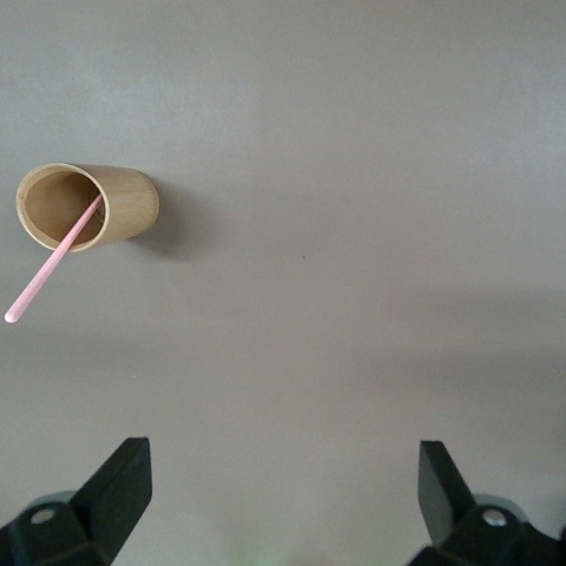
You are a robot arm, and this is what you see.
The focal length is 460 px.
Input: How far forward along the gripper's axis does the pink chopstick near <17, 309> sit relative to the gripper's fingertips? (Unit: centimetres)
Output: 18.7 centimetres
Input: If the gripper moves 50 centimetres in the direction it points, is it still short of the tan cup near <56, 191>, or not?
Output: nope
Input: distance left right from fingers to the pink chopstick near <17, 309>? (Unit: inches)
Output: 8.6 inches to the left
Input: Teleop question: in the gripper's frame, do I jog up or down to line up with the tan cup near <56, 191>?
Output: up
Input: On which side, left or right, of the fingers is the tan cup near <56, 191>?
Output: left
